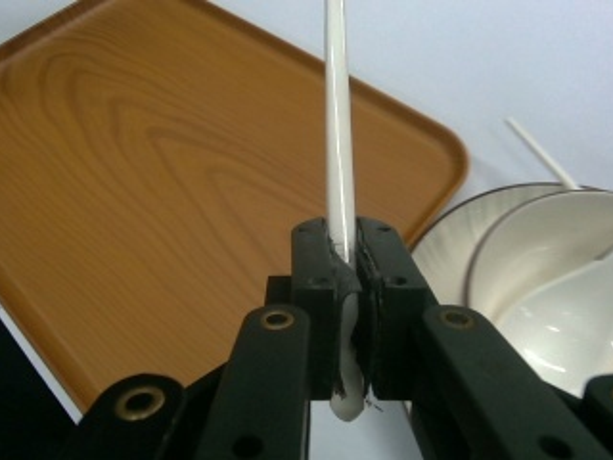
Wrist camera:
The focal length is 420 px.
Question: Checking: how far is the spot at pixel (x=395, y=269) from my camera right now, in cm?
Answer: I'd estimate 8.3 centimetres.

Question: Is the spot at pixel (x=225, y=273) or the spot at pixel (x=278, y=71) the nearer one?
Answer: Should be the spot at pixel (x=225, y=273).

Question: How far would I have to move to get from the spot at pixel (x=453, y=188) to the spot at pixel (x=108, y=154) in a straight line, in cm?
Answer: About 23.8 centimetres apart.

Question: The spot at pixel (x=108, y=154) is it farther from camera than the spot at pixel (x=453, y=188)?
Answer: Yes.

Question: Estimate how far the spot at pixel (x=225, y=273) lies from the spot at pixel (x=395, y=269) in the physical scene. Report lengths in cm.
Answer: Around 17.7 centimetres.

